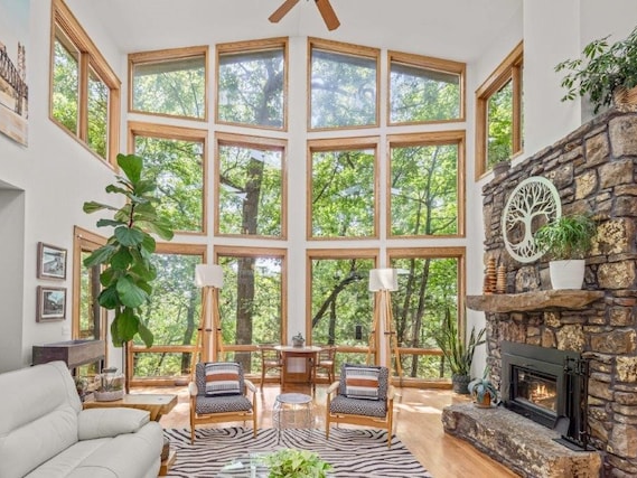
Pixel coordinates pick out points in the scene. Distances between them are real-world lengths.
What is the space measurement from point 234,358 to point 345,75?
485cm

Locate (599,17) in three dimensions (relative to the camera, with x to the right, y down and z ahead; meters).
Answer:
(2.46, -1.94, 4.83)

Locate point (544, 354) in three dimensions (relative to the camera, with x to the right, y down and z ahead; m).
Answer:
(2.02, 1.03, 4.92)

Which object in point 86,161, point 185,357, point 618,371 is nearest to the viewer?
point 618,371

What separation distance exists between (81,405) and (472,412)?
359 cm

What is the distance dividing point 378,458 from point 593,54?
3.90 m

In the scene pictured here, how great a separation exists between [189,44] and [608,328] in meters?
6.83

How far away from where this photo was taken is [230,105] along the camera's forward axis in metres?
8.60

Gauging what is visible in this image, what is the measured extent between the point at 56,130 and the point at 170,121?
2.96 m

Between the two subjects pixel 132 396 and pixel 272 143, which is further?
pixel 272 143

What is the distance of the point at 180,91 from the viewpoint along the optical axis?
8.40m

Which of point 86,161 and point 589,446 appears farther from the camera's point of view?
point 86,161

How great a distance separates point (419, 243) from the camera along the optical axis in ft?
27.7

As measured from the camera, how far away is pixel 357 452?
16.5ft

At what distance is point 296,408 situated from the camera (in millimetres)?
4497

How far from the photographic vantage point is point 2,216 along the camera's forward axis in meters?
4.52

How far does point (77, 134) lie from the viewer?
19.9ft

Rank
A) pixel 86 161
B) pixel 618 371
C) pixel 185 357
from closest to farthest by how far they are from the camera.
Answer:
pixel 618 371 → pixel 86 161 → pixel 185 357

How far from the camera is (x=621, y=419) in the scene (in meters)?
3.94

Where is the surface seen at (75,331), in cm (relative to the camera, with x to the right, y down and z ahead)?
(-260, 100, 575)

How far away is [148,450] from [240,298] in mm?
4784

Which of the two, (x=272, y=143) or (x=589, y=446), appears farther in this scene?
(x=272, y=143)

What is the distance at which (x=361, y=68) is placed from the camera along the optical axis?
8796mm
